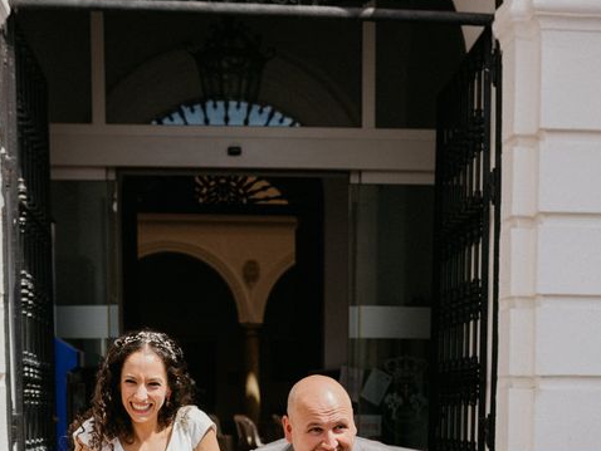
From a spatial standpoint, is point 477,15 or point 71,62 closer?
point 477,15

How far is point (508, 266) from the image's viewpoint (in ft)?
15.7

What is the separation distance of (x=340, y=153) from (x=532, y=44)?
267cm

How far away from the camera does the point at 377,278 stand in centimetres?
729

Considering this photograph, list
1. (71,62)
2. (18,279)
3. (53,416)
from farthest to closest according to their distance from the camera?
(71,62) → (53,416) → (18,279)

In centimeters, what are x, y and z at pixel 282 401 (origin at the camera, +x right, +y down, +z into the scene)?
(-47, 451, 2094)

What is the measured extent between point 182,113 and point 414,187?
2178 mm

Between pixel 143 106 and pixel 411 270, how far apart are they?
9.19ft

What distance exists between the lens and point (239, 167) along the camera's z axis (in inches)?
283

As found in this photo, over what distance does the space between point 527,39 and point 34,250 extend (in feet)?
11.2

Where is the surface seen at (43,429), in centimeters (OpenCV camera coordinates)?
(-171, 135, 539)

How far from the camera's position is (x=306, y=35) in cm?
754

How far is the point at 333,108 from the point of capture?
7.45 meters

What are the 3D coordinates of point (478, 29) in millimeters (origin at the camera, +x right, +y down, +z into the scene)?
(1302, -1435, 6063)

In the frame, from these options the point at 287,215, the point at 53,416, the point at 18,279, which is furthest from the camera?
the point at 287,215

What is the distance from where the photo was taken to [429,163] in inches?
285

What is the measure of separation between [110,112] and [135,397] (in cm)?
413

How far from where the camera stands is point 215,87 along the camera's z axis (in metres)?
7.23

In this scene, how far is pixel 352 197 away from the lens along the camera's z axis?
7.26 m

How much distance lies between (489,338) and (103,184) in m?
3.59

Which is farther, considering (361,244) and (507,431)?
(361,244)

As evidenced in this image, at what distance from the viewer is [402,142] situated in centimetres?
723
